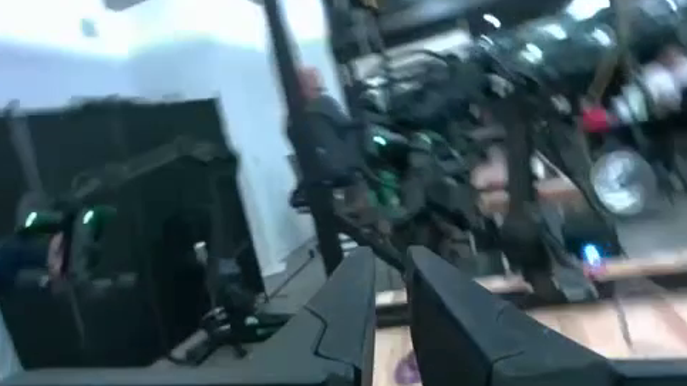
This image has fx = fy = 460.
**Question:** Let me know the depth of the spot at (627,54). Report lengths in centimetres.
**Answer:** 402.8 centimetres

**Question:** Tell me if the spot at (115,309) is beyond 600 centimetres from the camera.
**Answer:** no

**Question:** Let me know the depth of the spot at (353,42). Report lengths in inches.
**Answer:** 167.4 inches

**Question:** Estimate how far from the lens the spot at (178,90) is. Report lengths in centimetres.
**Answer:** 405.5 centimetres

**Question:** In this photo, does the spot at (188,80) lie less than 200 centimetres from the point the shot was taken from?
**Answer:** no

